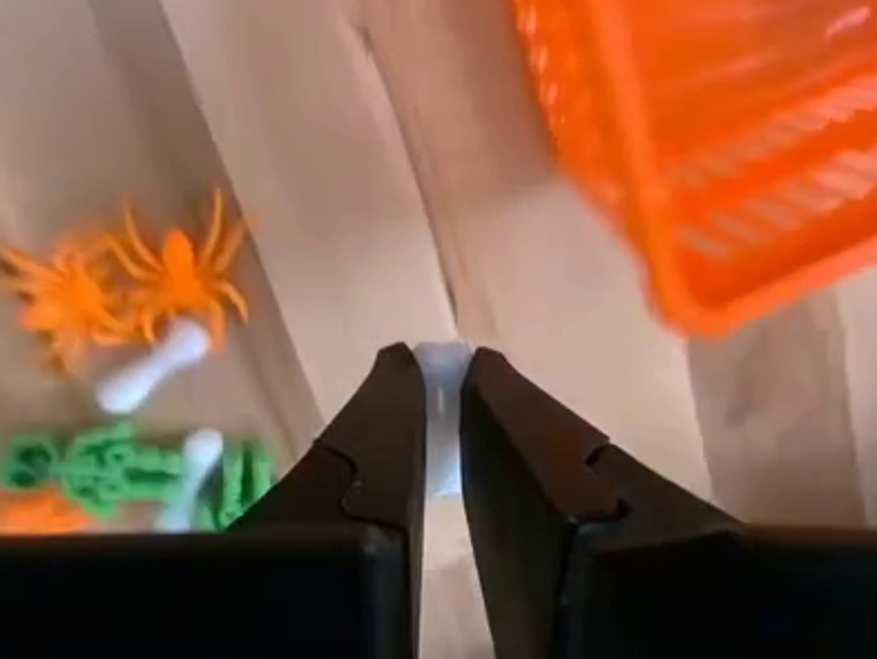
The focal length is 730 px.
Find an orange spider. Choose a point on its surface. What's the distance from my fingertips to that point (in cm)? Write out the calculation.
Where the fingertips would meet: pixel (452, 380), depth ~ 10.9 cm
Orange spider: pixel (68, 313), depth ~ 14.1 cm
Forward = object depth - fingertip depth = 14.1 - 10.9 = 3.2 cm
Right of the fingertips ~ -7.2 cm
Down from the fingertips ~ -0.7 cm
Total distance = sqrt(forward**2 + right**2 + down**2) = sqrt(3.2**2 + (-7.2)**2 + (-0.7)**2) = 7.9 cm
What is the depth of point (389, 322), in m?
0.16
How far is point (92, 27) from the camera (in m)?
0.13
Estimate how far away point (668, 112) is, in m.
0.16
